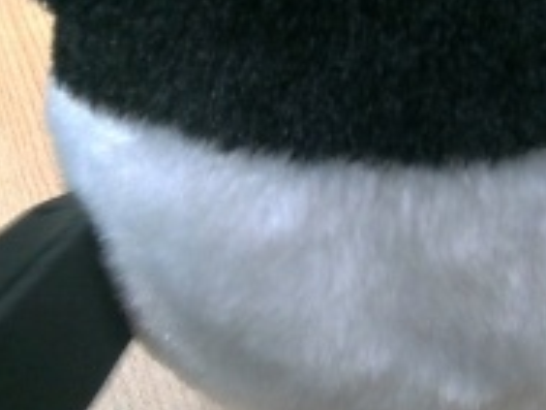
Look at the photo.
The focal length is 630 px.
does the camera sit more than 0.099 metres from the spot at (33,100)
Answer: yes
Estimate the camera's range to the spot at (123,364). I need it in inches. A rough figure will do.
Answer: ~6 inches
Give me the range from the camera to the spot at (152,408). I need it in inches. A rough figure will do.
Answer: ~6 inches
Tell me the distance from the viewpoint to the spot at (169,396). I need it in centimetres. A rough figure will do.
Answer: ~15 centimetres
